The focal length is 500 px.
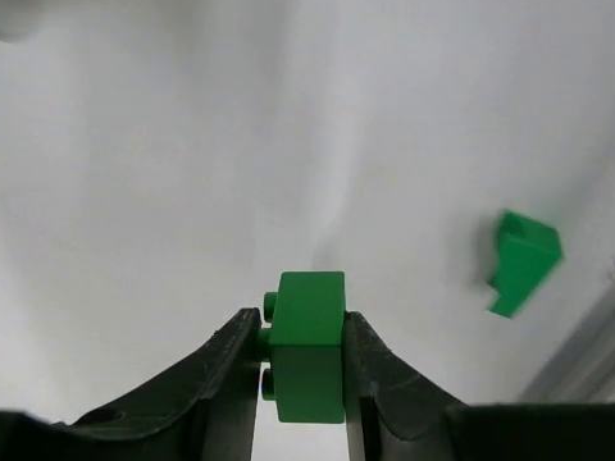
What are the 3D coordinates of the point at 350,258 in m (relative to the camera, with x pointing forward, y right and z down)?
(0.189, 0.016, 0.011)

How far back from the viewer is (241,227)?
0.630 ft

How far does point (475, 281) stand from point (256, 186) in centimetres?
8.7

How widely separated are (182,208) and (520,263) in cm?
12.2

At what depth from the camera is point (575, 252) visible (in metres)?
0.17

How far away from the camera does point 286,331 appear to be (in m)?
0.13

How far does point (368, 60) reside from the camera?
0.14 m

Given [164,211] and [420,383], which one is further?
[164,211]

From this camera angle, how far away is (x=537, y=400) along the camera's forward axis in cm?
21.7

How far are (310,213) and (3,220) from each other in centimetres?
13.7

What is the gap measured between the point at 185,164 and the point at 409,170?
78mm

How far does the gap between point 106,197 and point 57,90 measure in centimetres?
4.3

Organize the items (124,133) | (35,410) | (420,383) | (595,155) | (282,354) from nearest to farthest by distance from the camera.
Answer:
1. (420,383)
2. (282,354)
3. (595,155)
4. (124,133)
5. (35,410)

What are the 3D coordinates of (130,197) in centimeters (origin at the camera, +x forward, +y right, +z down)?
(19.5, -6.8, -1.2)

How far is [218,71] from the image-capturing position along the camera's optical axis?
15.6 cm

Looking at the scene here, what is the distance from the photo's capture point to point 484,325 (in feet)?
0.64

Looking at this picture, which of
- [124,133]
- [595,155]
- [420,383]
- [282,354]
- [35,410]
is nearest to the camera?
[420,383]

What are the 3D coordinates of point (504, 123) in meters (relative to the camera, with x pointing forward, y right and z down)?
(0.147, 0.057, -0.031)

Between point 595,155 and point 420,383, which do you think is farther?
point 595,155

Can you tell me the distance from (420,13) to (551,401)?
0.573 feet

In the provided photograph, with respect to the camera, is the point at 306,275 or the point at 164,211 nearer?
the point at 306,275

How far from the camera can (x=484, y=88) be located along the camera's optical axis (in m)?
0.14

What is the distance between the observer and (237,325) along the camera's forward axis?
12.6 centimetres
